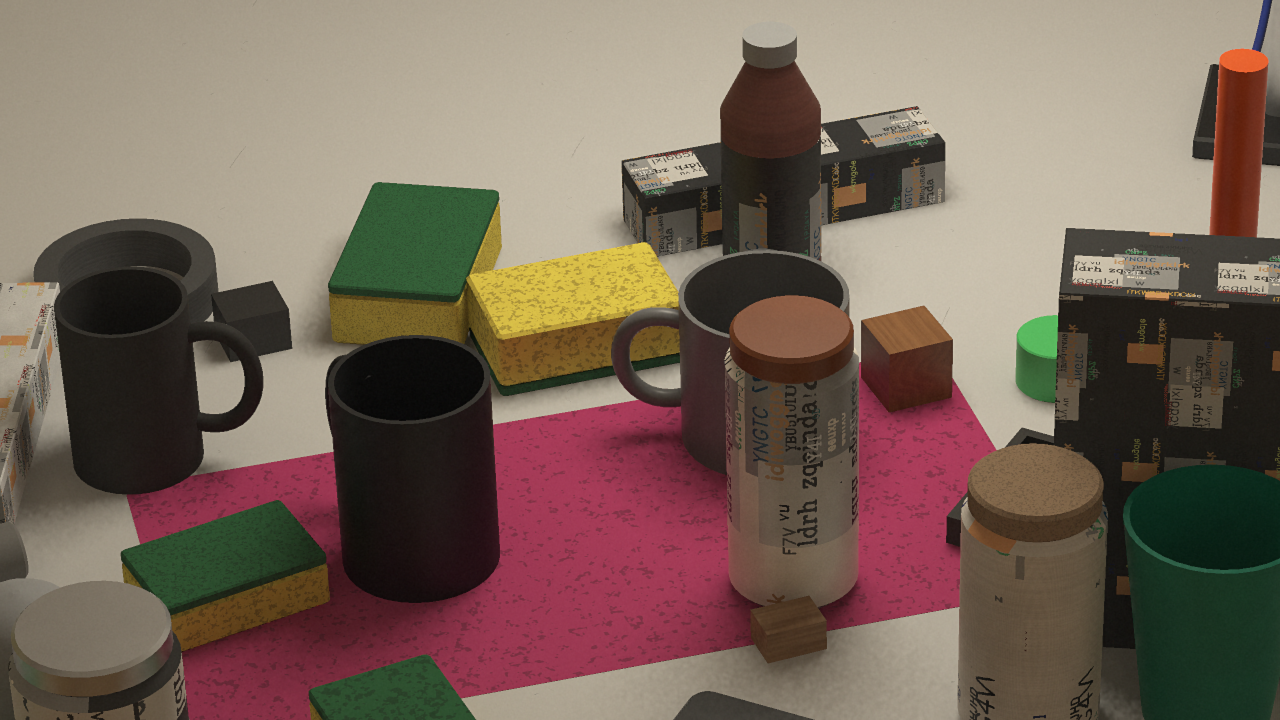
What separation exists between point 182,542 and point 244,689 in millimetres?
95

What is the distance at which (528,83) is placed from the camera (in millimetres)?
2513

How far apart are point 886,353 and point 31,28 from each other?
2.279 feet

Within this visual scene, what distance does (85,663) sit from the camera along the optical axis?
1869mm

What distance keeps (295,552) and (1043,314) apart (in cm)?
47.5

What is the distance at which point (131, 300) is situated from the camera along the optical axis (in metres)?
2.163

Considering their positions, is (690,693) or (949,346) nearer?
(690,693)

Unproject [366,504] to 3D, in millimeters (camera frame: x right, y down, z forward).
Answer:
(-137, 72, 2038)

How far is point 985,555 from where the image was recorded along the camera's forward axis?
74.41 inches

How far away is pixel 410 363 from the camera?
2077mm

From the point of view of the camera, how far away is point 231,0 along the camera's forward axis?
8.580 ft

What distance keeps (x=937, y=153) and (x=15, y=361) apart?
1.804 feet

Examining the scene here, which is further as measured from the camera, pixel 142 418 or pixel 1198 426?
pixel 142 418

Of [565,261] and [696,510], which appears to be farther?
[565,261]

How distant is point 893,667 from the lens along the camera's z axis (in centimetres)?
200.7

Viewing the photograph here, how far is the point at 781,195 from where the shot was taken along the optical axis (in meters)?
2.259

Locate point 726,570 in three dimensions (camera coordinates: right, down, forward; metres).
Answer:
(0.044, 0.108, 2.079)
